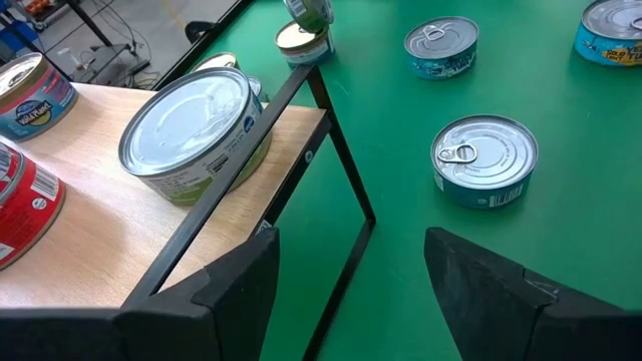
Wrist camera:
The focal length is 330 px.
the surface at [343, 339] distance to camera = 25.8 cm
farther object (the surface at [300, 230] | the surface at [115, 224]) = the surface at [300, 230]
deeper object, the surface at [164, 241] vs the surface at [496, 232] = the surface at [496, 232]
